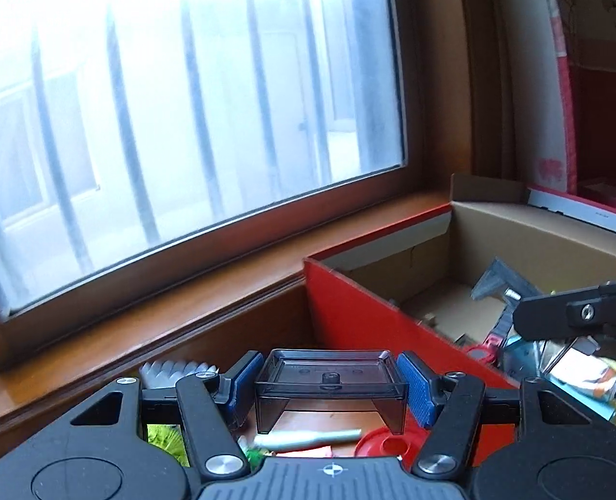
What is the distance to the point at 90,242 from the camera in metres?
0.466

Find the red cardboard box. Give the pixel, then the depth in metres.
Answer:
[373, 318], 0.295 metres

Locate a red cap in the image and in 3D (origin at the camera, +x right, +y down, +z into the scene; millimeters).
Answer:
(387, 443), at (62, 155, 257)

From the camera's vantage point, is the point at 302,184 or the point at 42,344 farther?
the point at 302,184

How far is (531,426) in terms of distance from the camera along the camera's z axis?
0.062m

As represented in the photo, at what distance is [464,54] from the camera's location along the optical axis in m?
0.486

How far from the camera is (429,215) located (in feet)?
1.484

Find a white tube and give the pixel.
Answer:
(310,436)

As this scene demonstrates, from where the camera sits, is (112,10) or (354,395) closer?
(354,395)

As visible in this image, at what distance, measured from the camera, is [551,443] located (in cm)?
5.5

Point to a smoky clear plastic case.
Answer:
(331,370)

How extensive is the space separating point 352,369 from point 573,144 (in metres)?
0.588

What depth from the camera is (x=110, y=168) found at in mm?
460

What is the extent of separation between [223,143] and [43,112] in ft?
0.964

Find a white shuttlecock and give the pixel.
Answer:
(178, 368)

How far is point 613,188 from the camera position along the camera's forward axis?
22.08 inches

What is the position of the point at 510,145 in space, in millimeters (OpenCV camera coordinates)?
(381, -205, 595)

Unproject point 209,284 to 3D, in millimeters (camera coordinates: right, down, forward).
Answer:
(-112, 38, 402)

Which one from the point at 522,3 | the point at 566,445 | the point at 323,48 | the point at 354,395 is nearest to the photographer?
the point at 566,445

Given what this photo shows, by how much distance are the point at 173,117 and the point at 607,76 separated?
2.775 ft

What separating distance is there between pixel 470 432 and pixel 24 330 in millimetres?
425

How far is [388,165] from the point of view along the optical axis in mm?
624
